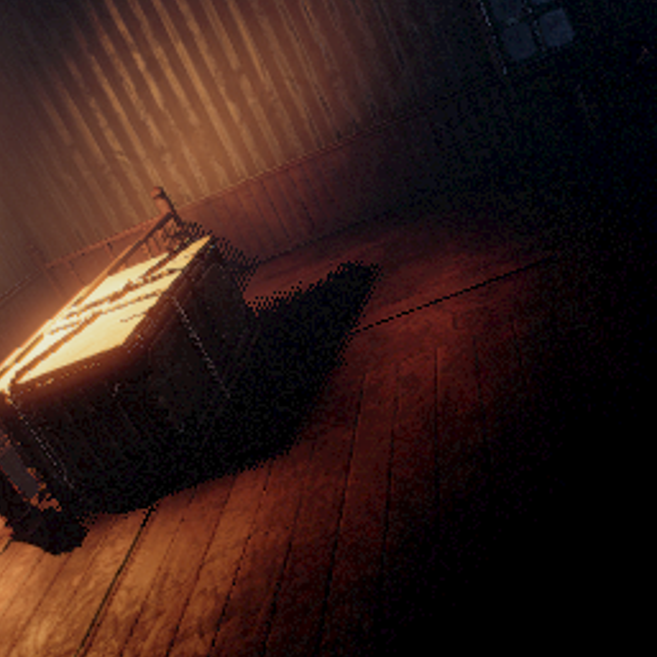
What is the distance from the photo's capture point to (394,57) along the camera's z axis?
8.12 metres

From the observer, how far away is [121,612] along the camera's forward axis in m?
4.00

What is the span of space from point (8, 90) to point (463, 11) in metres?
4.73

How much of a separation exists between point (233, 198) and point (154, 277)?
3.16 metres

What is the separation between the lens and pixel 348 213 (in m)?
8.80

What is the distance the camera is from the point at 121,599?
4.10 m

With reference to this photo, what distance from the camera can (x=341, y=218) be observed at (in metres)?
8.83

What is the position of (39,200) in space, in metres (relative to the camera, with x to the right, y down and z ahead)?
(-3.10, -1.40, 9.23)

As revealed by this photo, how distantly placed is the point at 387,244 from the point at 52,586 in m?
4.27

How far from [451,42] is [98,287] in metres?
4.15

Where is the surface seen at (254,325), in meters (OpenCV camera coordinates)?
(-0.58, -0.02, 6.79)

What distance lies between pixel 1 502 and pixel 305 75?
510 cm

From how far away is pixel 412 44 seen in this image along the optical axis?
8050 millimetres

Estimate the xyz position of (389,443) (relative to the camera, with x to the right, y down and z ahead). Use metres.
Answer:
(0.34, 0.60, 4.28)

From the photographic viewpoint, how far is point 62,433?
5.15m

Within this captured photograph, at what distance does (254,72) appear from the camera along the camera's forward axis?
837cm

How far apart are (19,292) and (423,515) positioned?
6535 millimetres

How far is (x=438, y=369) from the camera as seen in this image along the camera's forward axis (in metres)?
4.80
